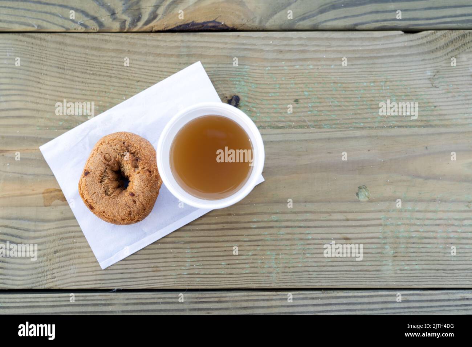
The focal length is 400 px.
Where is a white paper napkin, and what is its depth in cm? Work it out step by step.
Pixel: (149, 127)
Edge pixels: (90, 246), (190, 65)
Size in pixels = sqrt((190 - 90)^2 + (246 - 65)^2) = 207 px
Real size: about 19.2 cm
Distance from the camera = focal length * real size / size in pixels = 400 * 19.2 / 207 = 37.1 cm
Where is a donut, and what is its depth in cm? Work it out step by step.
Pixel: (120, 179)
Edge pixels: (114, 223), (127, 133)
Size in pixels = sqrt((127 - 114)^2 + (223 - 133)^2) = 91 px
Real size: about 7.9 cm
Distance from the camera = focal length * real size / size in pixels = 400 * 7.9 / 91 = 34.7 cm
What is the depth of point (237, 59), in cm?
37.7
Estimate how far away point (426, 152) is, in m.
0.38
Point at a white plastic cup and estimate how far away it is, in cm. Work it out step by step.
Pixel: (187, 118)
Edge pixels: (159, 172), (259, 133)
Size in pixels = sqrt((259 - 159)^2 + (172 - 133)^2) = 107 px
Real size: about 8.2 cm
Distance from the camera = focal length * real size / size in pixels = 400 * 8.2 / 107 = 30.7 cm
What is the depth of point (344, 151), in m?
0.38
